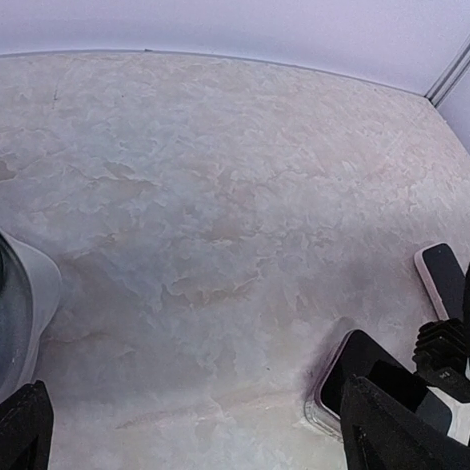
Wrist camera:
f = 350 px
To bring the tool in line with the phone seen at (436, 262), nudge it right.
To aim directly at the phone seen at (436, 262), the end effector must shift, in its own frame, down.
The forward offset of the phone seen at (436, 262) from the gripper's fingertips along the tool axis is 211 millimeters.
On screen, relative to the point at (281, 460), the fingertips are higher.
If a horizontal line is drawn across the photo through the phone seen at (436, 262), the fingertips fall below it.
